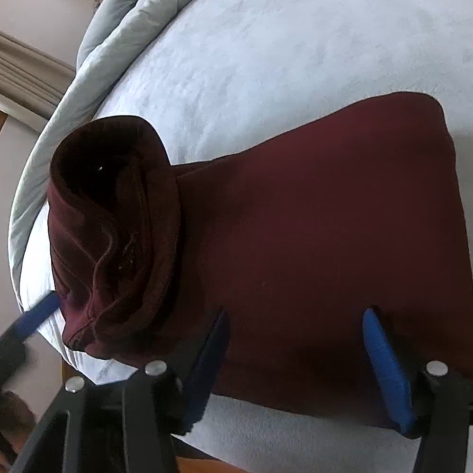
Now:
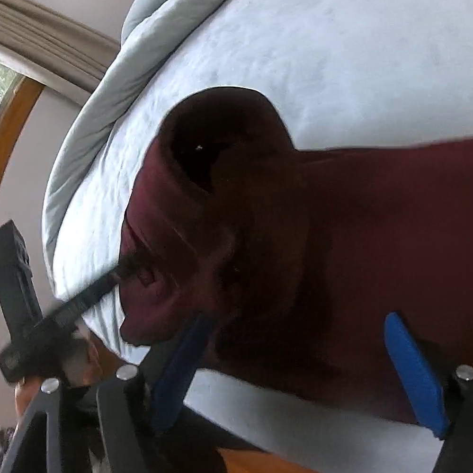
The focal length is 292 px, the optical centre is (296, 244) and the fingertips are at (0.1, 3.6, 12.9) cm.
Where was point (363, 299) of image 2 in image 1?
[228, 289]
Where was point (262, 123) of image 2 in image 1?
[144, 143]
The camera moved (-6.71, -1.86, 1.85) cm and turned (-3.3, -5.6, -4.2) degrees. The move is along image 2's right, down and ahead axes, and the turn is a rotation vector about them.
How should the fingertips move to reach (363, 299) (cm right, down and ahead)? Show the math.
In image 1: (228, 289)
Lens distortion: small
Corrected for the turn = (228, 289) rotated by (3.3, 5.6, 4.2) degrees = (255, 267)
Disparity in x = 255 - 363 = -108 px
Pixels from centre = 255 - 296 = -41 px
Depth = (focal length * move right - pixels from centre * move ahead) / disparity = (292 * (-6.71) - (-41) * 1.85) / (-108) = (-1959.32 - (-75.85)) / (-108) = -1883.47 / (-108) = 17.4 cm
Right of the camera ~ 4.1 cm
Down from the camera ~ 3.4 cm
From the fingertips = (right, down, depth) - fingertips = (4.1, 3.4, 17.4) - (0.1, 3.6, 12.9) = (4.0, -0.2, 4.5) cm
Is that point where the fingertips would close? no
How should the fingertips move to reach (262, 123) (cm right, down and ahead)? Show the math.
In image 1: (144, 143)
Lens distortion: too large to triangulate
Depth ~ 17.5 cm
Right of the camera ~ -2.1 cm
Down from the camera ~ -7.8 cm
From the fingertips = (right, down, depth) - fingertips = (-2.1, -7.8, 17.5) - (0.1, 3.6, 12.9) = (-2.2, -11.4, 4.6) cm
Is that point where the fingertips would close? no
